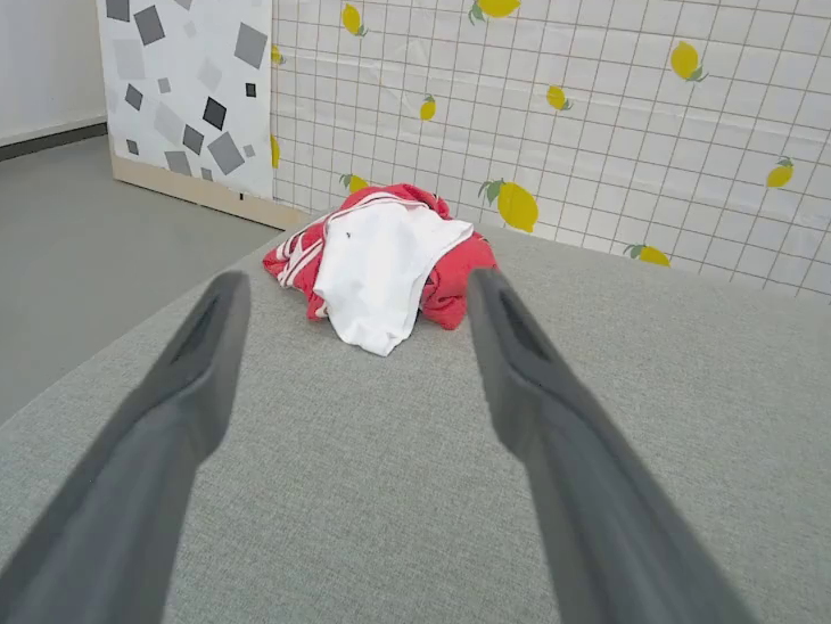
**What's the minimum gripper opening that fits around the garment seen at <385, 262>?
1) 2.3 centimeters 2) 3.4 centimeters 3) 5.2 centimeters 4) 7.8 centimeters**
4

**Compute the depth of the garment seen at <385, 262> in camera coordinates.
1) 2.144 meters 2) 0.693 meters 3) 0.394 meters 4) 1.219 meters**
3

